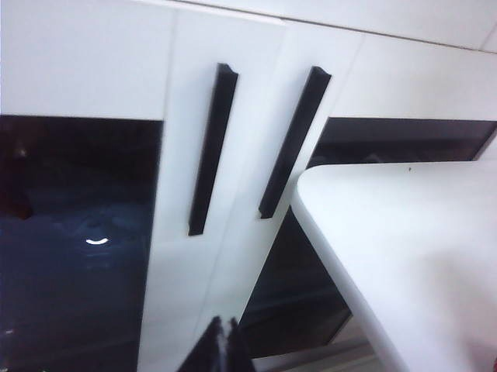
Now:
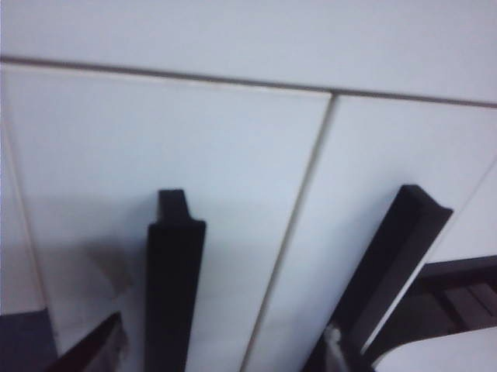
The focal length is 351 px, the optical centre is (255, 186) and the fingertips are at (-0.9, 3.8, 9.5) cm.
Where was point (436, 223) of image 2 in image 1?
[324, 82]
